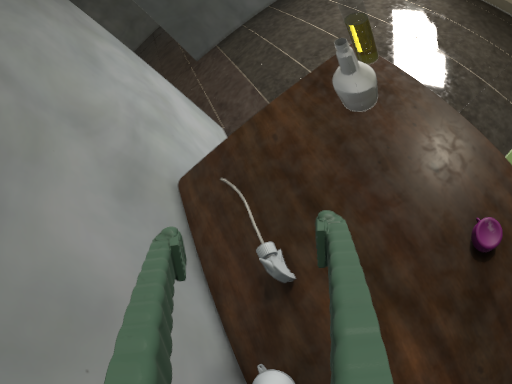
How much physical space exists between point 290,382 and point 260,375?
64mm

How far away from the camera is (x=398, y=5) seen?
155.2cm

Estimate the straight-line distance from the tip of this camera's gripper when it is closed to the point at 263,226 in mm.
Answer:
344

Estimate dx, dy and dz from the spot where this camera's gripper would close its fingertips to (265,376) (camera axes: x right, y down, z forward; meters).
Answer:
(0.025, 0.317, 0.187)

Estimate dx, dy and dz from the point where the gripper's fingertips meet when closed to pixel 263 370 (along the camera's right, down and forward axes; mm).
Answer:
(21, 319, 209)

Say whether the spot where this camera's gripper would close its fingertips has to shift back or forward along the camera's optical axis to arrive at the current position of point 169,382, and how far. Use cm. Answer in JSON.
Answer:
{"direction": "back", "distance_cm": 14.7}

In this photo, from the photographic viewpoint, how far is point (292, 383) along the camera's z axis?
1.307 feet

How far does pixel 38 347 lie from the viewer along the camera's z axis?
19.4cm

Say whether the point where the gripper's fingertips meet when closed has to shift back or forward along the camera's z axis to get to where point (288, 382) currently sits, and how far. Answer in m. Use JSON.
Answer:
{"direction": "forward", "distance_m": 0.167}

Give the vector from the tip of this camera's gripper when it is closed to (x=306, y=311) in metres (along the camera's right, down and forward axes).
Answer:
(0.103, 0.184, 0.222)

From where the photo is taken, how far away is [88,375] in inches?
8.90

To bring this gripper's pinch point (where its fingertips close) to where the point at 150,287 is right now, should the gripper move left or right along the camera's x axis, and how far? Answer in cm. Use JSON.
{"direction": "left", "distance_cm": 5.1}

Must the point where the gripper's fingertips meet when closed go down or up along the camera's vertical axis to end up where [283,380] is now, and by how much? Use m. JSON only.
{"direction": "down", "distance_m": 0.316}

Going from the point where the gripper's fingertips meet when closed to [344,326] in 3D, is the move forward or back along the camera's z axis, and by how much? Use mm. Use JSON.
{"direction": "back", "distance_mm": 148}

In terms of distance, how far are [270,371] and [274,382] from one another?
1.26 inches

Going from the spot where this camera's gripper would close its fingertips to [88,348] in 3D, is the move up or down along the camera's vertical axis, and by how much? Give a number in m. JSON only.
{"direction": "down", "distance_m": 0.170}

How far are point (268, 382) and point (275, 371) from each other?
31 millimetres

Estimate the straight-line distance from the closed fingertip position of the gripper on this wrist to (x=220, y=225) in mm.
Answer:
416

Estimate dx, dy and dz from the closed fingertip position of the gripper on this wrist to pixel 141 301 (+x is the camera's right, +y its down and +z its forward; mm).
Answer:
(-51, 10, -117)

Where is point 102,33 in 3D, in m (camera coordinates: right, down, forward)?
(-0.804, -0.830, 1.003)
